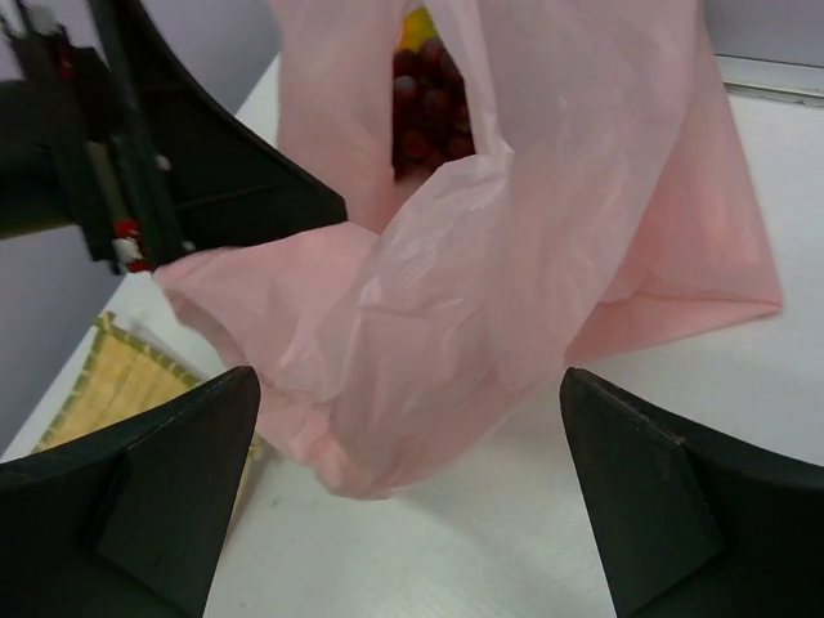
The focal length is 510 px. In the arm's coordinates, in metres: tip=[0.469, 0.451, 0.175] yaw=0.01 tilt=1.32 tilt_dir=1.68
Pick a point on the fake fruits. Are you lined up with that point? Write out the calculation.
Fake fruits: at (431, 111)
Where the gripper would land if lowered straight down: (517, 459)
Error right in the picture ≈ -0.028 m
Error up in the picture ≈ 0.230 m
Picture right, in the arm's axes = (cos(yaw), sin(yaw)) = (cos(0.01), sin(0.01)) = (1.000, 0.010)
Picture up, in the arm's axes = (-sin(yaw), cos(yaw)) = (-0.010, 1.000)
Move = error right · picture right + error up · picture up = -0.028 · (1.000, 0.010) + 0.230 · (-0.010, 1.000) = (-0.030, 0.230) m
New position = tip + move = (0.469, 0.451) + (-0.030, 0.230) = (0.439, 0.681) m
Distance to move = √((-0.030)² + 0.230²) = 0.232 m
Lined up (within 0.02 m)? 0.232 ≥ 0.02, so no
